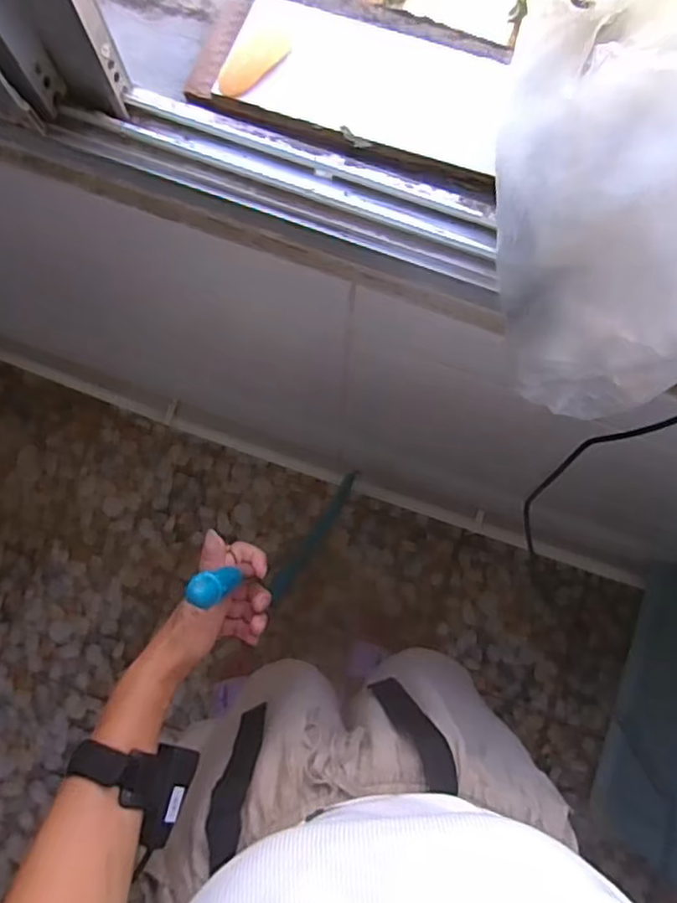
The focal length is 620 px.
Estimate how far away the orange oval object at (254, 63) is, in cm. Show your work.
Edges: (217, 93), (285, 31)
Real size ≈ 7.5 cm
Size in pixels = √((285 - 217)² + (93 - 31)²) = 92 px
Distance from the camera = focal length · real size / size in pixels = 620 · 7.5 / 92 = 50.5 cm
